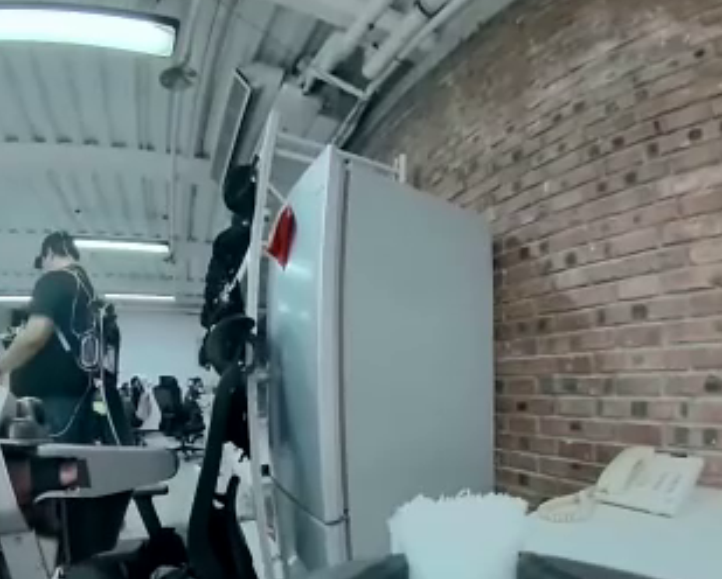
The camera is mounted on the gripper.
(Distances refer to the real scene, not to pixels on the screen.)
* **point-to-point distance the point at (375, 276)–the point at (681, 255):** 28 inches
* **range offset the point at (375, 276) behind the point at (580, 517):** 17 inches
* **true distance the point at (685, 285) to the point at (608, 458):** 18 inches
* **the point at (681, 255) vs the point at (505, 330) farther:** The point at (505, 330)
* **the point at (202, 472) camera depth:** 30 inches
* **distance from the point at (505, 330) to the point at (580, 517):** 26 inches
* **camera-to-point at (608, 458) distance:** 25 inches
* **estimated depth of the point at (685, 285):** 22 inches
